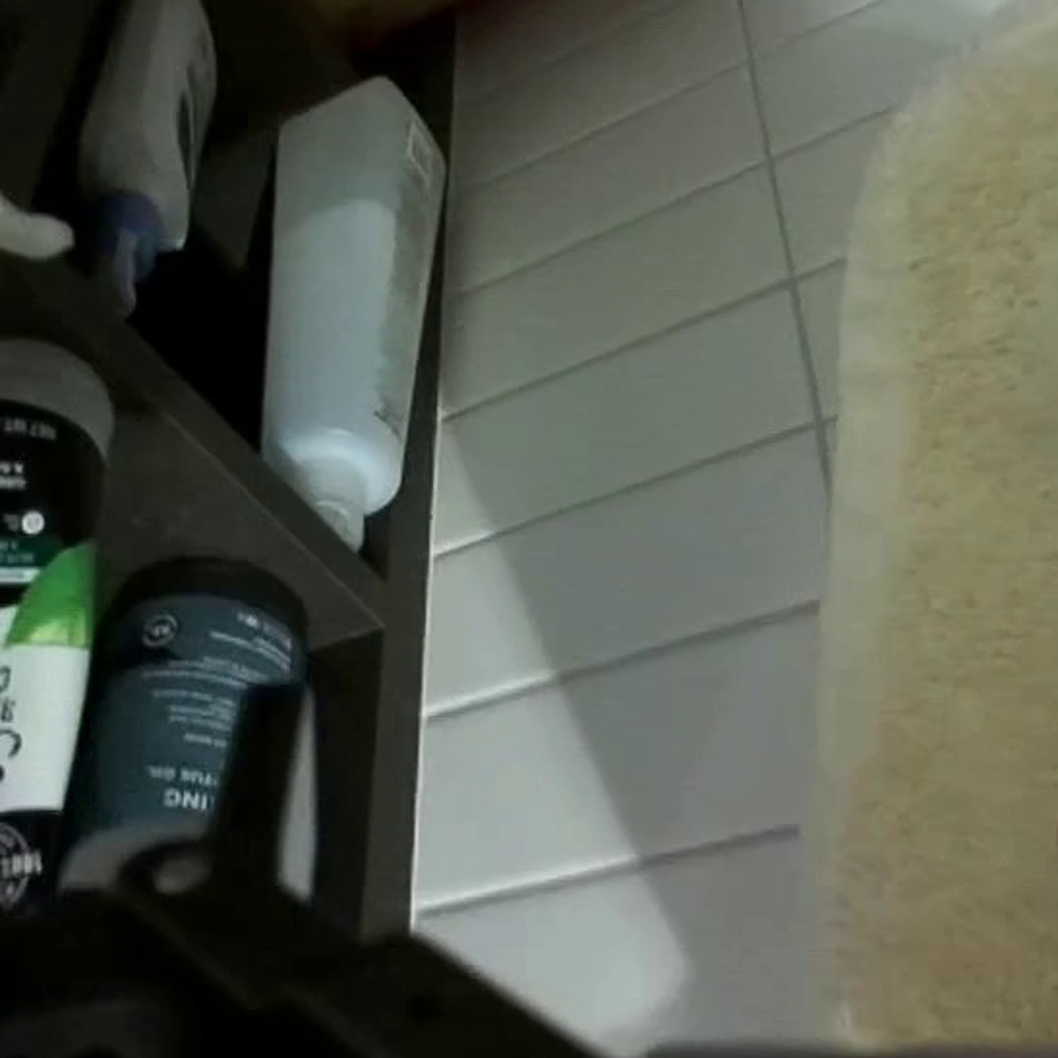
The physical width of the white bottle comes out to 6.0 centimetres.
For the dark blue-grey container versus the white bottle, closer to the camera is the dark blue-grey container.
